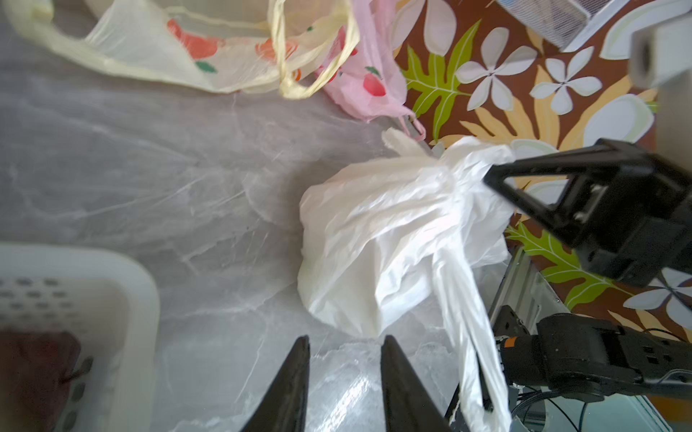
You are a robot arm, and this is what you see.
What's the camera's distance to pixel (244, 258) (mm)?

281 millimetres

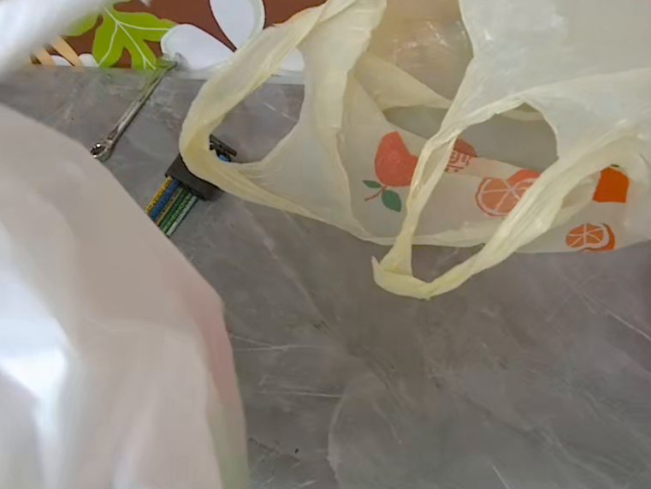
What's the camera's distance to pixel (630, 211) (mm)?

378 millimetres

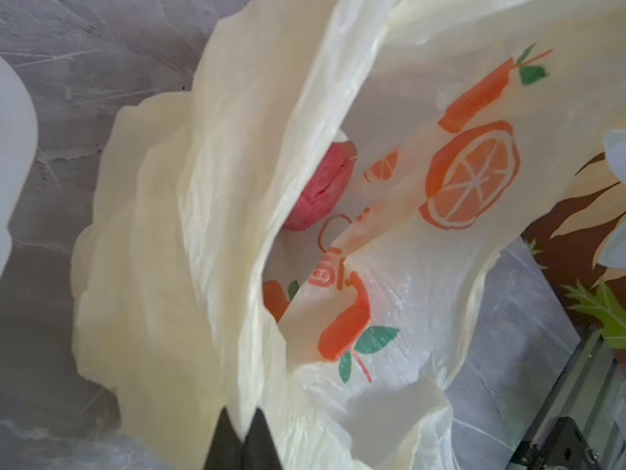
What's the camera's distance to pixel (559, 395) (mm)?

505 millimetres

